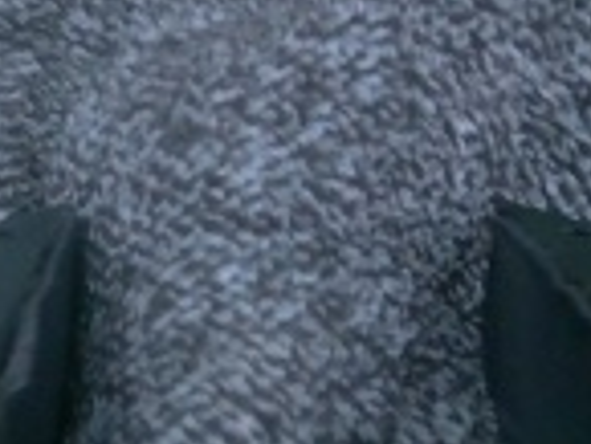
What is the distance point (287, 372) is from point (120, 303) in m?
0.020

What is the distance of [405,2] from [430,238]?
0.108 ft

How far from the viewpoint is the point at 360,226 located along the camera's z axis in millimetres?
99

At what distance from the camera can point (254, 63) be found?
0.365 ft

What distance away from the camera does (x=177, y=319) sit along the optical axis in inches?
3.64

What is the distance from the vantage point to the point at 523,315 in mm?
90

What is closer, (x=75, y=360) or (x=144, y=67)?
(x=75, y=360)

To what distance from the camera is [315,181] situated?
0.101 m

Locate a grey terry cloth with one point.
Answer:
[315, 79]

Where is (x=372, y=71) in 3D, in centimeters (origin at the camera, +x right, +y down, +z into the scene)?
(0.9, -1.8, 10.8)

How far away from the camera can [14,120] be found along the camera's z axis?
11.3 cm

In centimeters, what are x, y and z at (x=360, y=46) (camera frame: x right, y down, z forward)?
(0.8, -2.2, 11.1)

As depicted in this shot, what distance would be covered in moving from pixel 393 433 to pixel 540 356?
0.053 feet

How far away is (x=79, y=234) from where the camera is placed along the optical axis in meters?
0.098

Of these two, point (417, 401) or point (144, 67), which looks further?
point (144, 67)

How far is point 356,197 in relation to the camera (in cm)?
10.1

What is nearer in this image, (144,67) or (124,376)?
(124,376)
